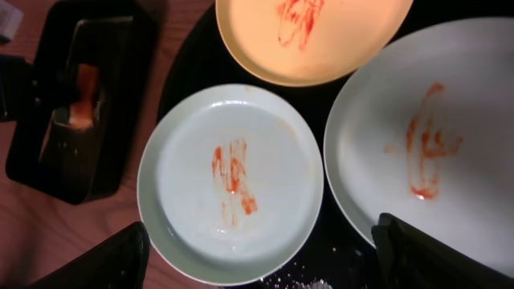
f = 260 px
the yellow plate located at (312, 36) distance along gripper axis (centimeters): 20
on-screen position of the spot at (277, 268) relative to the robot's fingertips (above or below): below
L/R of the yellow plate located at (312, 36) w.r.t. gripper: right
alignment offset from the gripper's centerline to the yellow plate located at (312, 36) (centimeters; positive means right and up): (5, 6)
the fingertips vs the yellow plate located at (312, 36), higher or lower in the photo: lower
